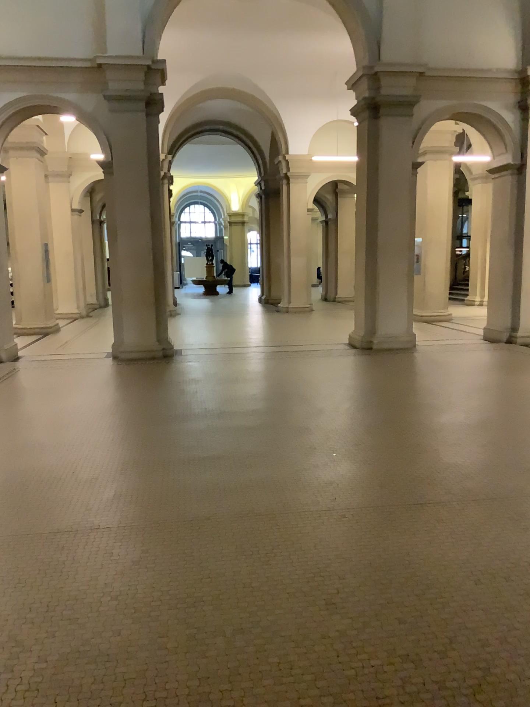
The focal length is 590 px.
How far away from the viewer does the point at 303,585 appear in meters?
2.81

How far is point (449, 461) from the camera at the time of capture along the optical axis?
4.38 m

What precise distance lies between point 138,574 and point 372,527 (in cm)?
135

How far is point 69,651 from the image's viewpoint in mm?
2342

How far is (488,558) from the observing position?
302 cm

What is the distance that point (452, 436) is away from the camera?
487cm

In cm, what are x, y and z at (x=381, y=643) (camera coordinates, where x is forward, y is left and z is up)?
(238, -48, -121)

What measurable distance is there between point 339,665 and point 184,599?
0.79 meters

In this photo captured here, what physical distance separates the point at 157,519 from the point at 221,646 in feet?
4.15

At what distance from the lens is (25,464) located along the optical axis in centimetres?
445

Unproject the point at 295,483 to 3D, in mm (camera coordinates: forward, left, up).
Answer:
(4074, -219, -956)

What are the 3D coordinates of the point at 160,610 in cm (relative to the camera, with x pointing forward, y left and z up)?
(261, 46, -118)

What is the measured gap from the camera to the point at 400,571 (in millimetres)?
2910

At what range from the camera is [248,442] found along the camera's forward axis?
4.88m

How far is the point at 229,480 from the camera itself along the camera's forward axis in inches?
163

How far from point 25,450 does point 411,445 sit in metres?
3.13

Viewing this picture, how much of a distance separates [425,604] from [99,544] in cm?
174
